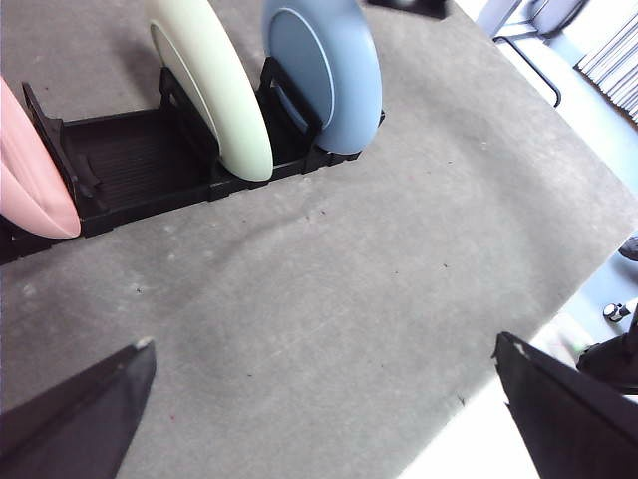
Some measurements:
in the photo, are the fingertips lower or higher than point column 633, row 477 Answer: In the photo, the fingertips appear higher than point column 633, row 477.
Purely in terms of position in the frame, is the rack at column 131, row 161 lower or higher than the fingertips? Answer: In the frame, the rack at column 131, row 161 appears higher than the fingertips.
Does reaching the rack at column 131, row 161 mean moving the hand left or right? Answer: I'm going with left.
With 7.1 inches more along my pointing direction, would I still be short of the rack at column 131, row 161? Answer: Yes.
